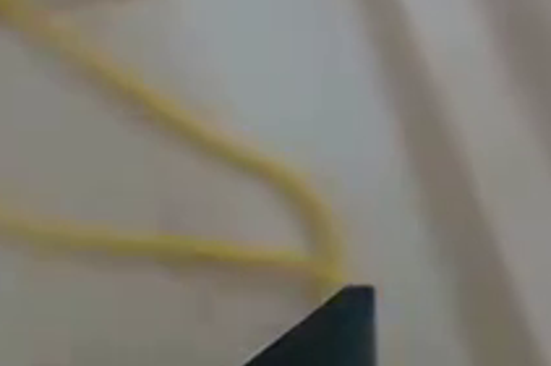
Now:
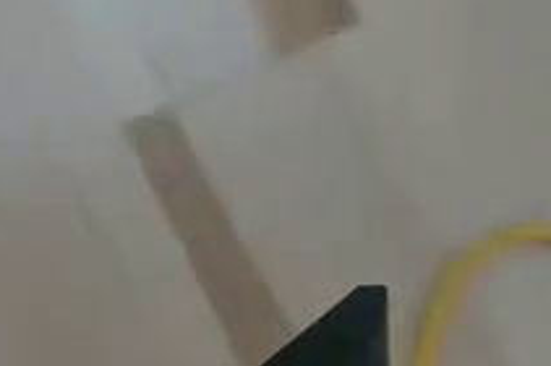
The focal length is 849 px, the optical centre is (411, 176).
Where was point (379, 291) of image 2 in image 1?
on the gripper
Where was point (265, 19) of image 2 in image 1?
out of view
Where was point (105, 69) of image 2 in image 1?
out of view
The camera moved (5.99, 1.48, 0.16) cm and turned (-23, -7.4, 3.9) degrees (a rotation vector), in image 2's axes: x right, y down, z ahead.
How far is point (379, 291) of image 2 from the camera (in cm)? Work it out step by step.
Match in image 1: it moves with the camera, so can't triangulate
Estimated depth ~ 10.3 cm
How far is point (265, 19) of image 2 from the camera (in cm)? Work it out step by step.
Match in image 1: out of view, so can't triangulate
Estimated depth ~ 14.6 cm
